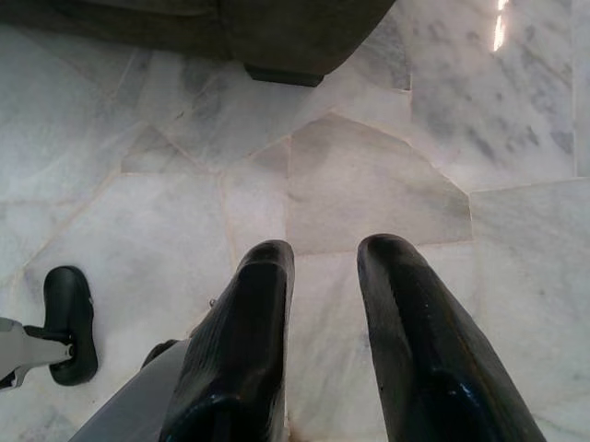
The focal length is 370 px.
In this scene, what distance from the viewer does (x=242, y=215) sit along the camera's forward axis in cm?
65.8

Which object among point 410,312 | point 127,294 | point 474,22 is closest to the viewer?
point 410,312

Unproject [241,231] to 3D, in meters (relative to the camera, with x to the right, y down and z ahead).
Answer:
(-0.092, 0.029, 0.655)

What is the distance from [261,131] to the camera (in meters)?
0.677

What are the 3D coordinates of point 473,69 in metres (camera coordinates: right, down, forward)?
(0.345, -0.281, 0.721)

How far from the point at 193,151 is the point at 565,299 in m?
0.731

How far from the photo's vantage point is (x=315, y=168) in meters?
0.676

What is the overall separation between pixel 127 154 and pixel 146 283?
0.749ft

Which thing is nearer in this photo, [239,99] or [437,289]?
[437,289]

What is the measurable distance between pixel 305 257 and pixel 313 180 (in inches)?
5.47

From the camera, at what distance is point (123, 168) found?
65.6 centimetres

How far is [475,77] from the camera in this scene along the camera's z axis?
0.719 metres

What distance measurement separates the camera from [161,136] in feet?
2.182

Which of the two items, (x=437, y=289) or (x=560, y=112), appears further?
(x=560, y=112)

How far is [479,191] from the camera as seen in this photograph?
695 millimetres

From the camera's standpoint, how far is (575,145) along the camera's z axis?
71.9 centimetres

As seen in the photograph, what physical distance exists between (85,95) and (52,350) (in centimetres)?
43.0

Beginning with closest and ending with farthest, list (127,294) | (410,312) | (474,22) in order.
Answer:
1. (410,312)
2. (127,294)
3. (474,22)

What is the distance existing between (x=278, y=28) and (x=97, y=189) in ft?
1.367

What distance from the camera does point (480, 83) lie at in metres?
0.719

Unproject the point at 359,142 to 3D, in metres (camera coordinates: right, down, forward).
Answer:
(0.118, -0.134, 0.687)

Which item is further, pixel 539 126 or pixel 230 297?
pixel 539 126

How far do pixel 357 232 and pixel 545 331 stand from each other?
39.0 cm
